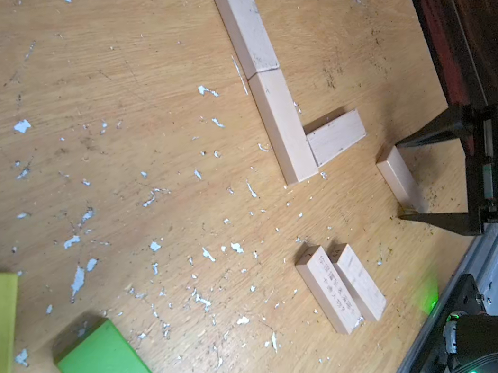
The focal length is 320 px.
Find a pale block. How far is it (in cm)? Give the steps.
Pixel: (366, 293)
Edge pixels: (338, 246), (380, 318)
Apparent size = √((380 − 338)² + (318 − 246)²) = 83 px
Real size ≈ 8.0 cm
Distance from the camera = focal length × real size / apparent size = 320 × 8.0 / 83 = 30.8 cm
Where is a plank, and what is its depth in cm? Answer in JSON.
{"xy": [341, 133], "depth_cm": 31.5}
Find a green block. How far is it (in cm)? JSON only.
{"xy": [101, 366], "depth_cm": 16.2}
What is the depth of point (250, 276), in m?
0.241
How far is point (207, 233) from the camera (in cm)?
22.4
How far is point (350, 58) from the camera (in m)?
0.366
